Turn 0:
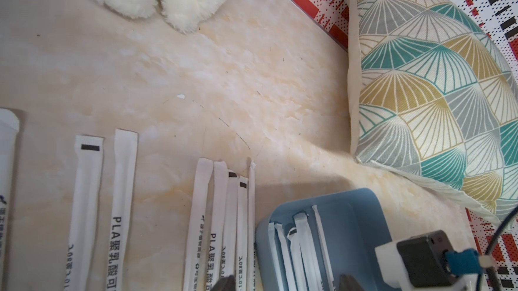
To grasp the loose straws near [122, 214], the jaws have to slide left.
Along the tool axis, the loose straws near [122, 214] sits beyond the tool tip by six centimetres.
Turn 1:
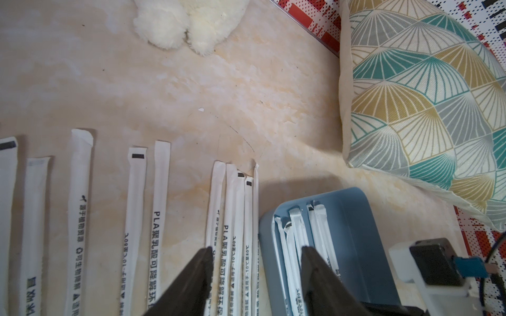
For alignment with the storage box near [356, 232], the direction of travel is right.
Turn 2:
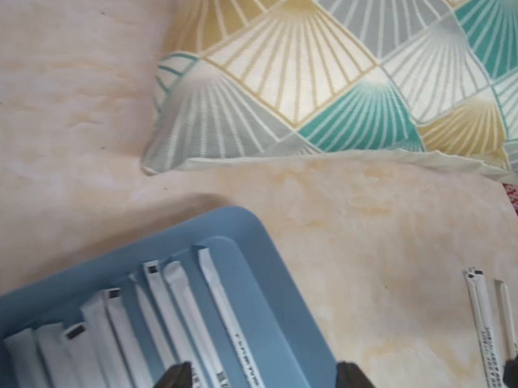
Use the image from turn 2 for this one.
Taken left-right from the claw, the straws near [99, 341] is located ten centimetres left.
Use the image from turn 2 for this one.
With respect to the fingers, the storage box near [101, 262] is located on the left.
